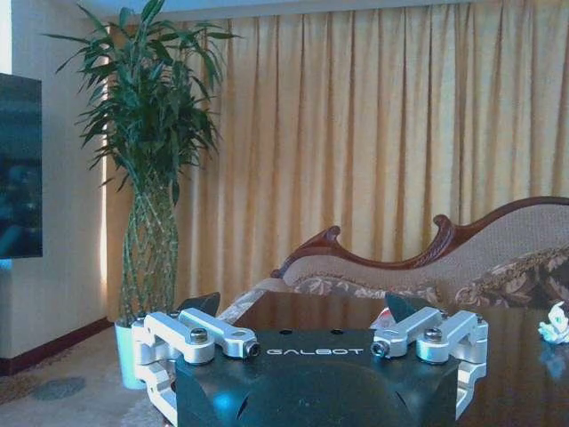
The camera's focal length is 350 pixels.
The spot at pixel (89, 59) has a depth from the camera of 198.6 cm.
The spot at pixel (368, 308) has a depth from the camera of 66.1 cm.
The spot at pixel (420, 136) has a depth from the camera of 228.9 cm.
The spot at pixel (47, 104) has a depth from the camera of 217.5 cm.
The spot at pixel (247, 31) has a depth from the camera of 249.6 cm.
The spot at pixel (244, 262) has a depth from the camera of 257.5 cm.
